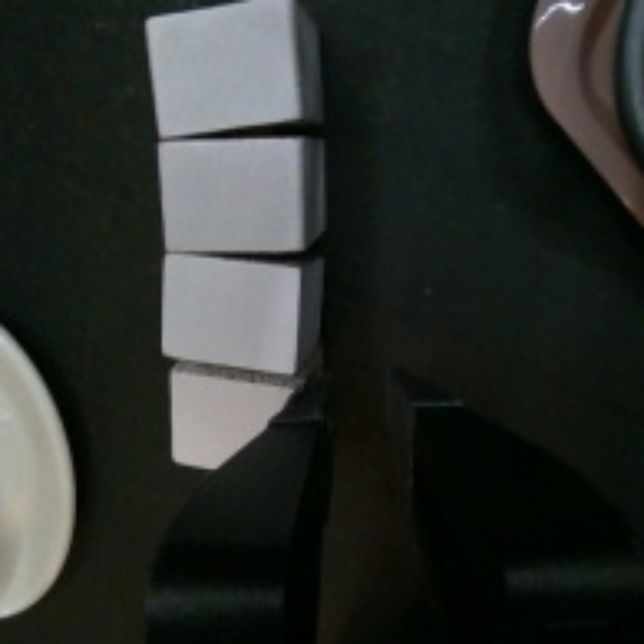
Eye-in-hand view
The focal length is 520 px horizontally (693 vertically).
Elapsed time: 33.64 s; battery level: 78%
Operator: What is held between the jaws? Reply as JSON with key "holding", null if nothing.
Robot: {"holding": null}
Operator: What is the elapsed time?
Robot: The elapsed time is 33.64 s.
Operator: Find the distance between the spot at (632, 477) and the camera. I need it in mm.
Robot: ~159 millimetres
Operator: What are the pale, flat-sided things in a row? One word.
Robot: Blocks
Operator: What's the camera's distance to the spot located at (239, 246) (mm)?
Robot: ~136 millimetres
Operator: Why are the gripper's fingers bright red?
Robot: The gripper's fingers are black, not red.
